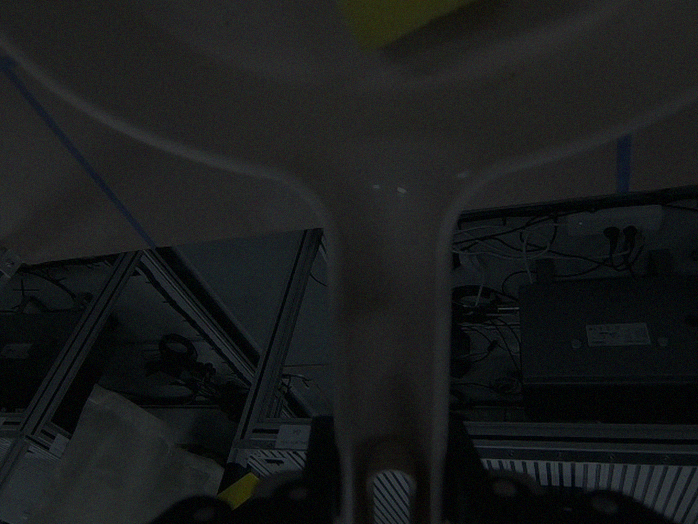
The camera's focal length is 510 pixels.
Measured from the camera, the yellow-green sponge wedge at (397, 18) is 15.0 centimeters away.
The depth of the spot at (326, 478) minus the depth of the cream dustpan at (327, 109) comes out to -5.3 centimeters.
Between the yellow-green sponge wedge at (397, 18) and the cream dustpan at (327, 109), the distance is 3.9 centimeters.
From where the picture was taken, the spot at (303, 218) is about 51.0 centimeters away.
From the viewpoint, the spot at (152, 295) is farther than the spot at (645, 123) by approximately 176.9 centimeters.
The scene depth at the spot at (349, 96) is 18.0 centimeters.
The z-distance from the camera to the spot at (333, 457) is 13.3 centimeters.
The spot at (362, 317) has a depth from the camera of 14.5 centimeters.
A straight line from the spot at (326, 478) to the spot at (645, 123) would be 12.0 centimeters long.
